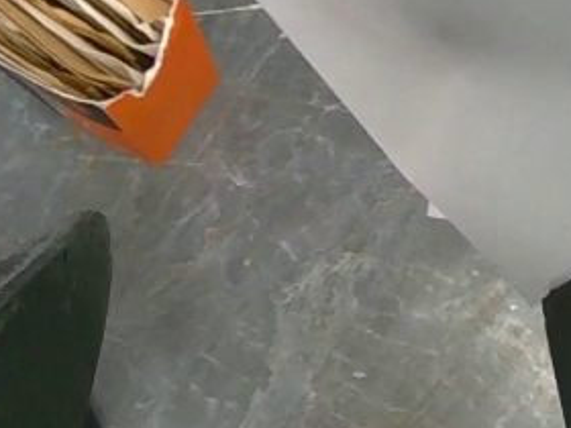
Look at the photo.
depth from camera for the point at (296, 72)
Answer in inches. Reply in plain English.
Roughly 17.3 inches from the viewpoint.
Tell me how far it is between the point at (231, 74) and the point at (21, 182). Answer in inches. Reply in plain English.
About 4.5 inches, straight-line.
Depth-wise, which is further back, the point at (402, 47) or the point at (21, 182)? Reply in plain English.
The point at (21, 182) is deeper.
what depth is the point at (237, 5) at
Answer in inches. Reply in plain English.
Maybe 17.5 inches.
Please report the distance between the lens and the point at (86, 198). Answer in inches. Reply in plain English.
About 17.2 inches.
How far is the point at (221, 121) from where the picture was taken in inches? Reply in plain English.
The point at (221, 121) sits about 17.3 inches away.
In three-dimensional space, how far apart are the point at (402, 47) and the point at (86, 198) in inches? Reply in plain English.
~13.7 inches
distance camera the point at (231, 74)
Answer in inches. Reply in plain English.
Around 17.4 inches.
